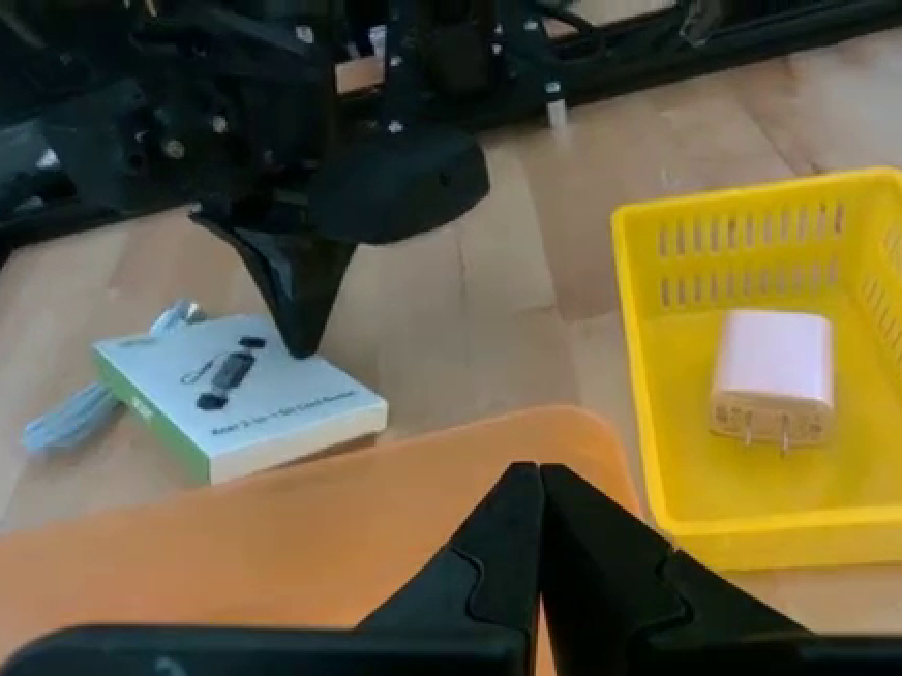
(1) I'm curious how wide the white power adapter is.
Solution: 4.0 centimeters
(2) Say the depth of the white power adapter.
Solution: 24.0 centimeters
